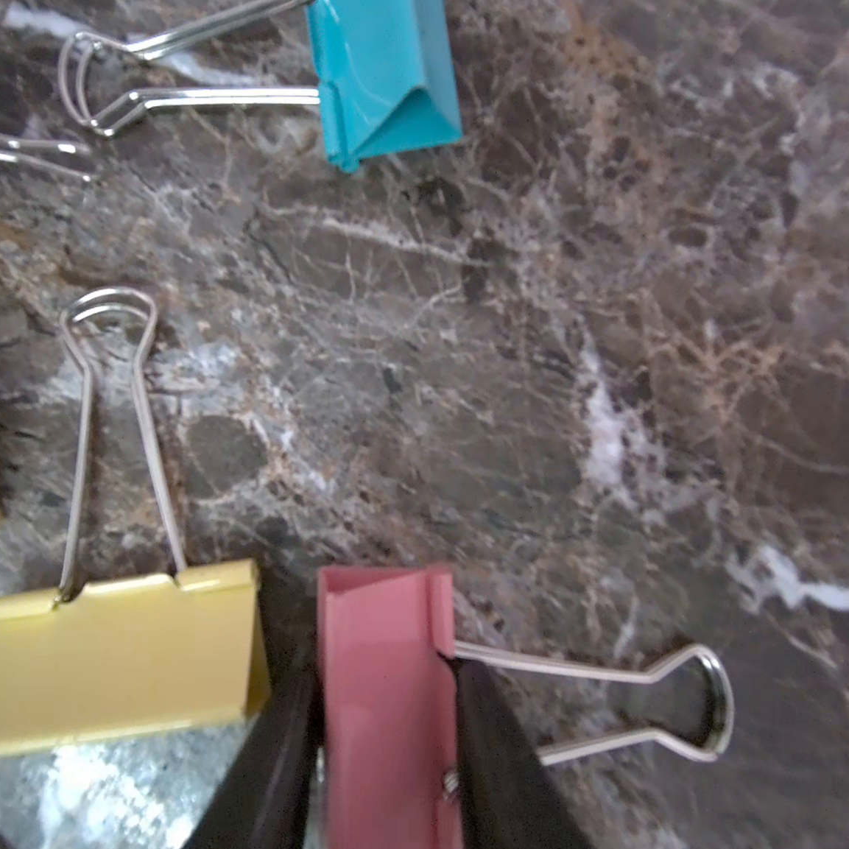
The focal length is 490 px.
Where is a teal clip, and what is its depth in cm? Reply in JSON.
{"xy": [384, 62], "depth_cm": 9.1}
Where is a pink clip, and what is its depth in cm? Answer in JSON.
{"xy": [377, 751], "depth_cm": 8.4}
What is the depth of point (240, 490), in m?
0.101
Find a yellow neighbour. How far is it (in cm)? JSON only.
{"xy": [113, 650], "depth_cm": 8.9}
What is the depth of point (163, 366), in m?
0.103
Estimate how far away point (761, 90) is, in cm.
10.8
